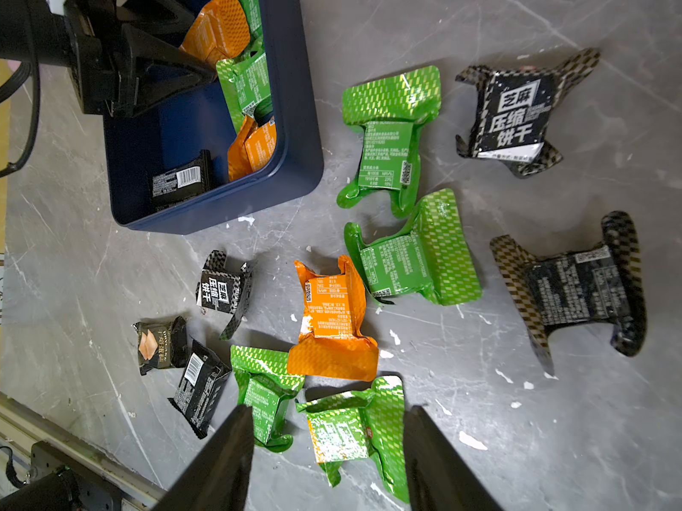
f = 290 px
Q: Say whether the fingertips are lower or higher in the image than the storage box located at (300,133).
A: Lower.
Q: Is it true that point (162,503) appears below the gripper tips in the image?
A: Yes.
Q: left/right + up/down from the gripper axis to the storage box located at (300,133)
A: Left 0.6 inches; up 2.8 inches.
